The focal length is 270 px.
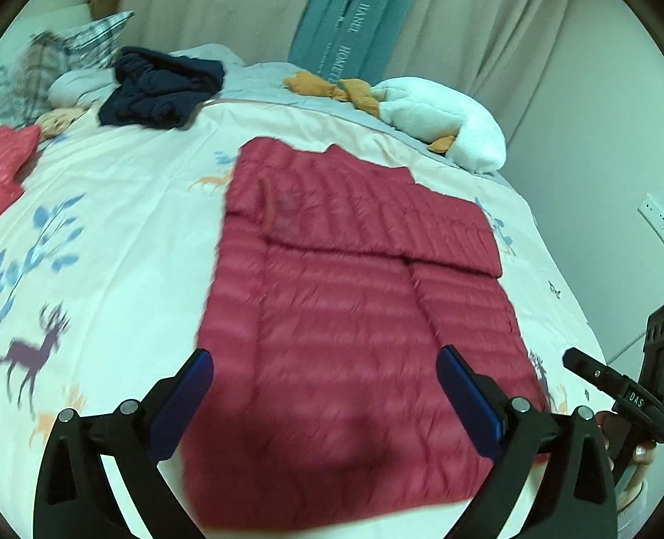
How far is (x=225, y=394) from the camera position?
6.20 inches

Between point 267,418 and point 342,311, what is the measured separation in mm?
115

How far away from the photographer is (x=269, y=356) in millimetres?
193

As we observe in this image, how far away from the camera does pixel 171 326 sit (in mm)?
195

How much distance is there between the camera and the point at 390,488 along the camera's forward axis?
0.13 metres

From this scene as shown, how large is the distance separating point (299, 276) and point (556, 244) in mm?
1273

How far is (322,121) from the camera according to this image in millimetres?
543

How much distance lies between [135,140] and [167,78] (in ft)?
0.53

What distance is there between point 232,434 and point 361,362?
112 millimetres

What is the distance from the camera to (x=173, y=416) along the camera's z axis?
0.217 feet

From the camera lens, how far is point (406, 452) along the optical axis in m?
0.15

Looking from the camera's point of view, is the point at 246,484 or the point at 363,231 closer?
the point at 246,484

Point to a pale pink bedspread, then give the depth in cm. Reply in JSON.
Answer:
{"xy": [124, 234], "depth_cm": 24.0}

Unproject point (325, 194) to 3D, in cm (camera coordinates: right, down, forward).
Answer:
(-0.7, -9.0, 31.7)

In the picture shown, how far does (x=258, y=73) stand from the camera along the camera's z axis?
0.79m

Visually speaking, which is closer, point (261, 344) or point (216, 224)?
point (261, 344)

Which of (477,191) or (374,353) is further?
(477,191)

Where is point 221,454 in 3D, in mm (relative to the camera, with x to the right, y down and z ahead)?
(-69, 116, 129)

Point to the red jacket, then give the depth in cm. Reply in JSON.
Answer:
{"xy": [351, 321], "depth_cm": 23.2}
